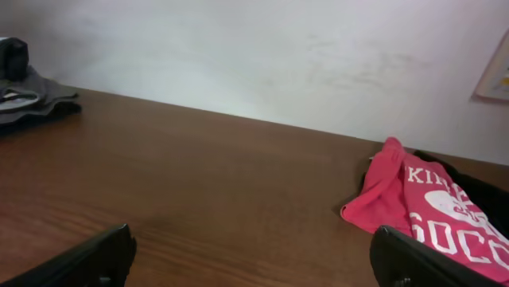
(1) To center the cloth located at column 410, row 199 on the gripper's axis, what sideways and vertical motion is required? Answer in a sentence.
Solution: Move the gripper 0.221 m right and 0.151 m down.
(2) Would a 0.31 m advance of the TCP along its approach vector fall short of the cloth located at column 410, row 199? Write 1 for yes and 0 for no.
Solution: 0
